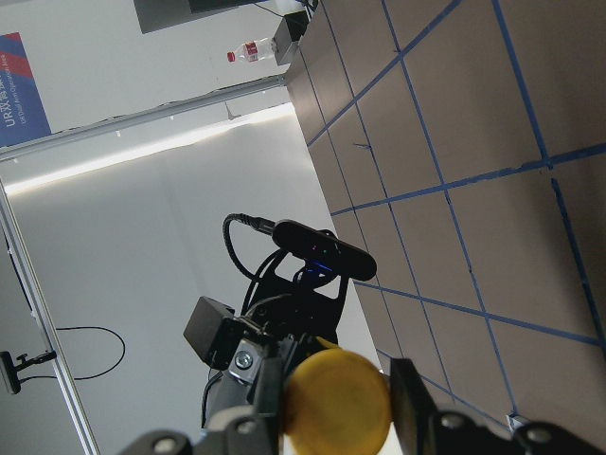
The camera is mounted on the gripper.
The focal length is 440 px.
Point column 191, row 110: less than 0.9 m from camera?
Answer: nope
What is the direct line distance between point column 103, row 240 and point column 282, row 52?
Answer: Just about 1.44 m.
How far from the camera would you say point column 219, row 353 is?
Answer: The camera is 0.24 m from point column 219, row 353.
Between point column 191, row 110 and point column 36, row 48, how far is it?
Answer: My estimate is 1.53 m.
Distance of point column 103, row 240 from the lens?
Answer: Somewhere near 2.26 m.
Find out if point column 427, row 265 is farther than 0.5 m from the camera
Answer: yep
